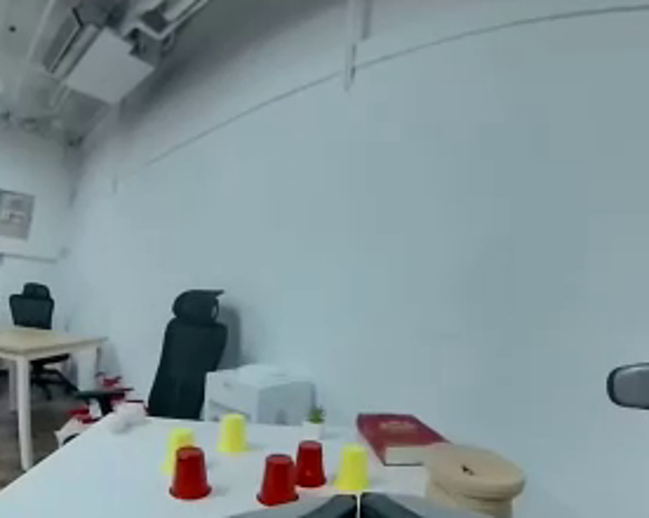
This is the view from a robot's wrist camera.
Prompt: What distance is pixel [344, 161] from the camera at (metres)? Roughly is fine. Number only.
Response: 1.45

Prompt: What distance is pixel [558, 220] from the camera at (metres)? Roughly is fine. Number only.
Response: 0.91

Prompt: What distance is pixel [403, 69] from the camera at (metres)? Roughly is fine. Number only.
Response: 1.37

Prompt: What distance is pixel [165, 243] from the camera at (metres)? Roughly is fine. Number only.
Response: 2.29

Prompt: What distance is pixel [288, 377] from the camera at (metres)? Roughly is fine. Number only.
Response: 1.27

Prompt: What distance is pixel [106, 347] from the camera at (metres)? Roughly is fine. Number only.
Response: 2.73

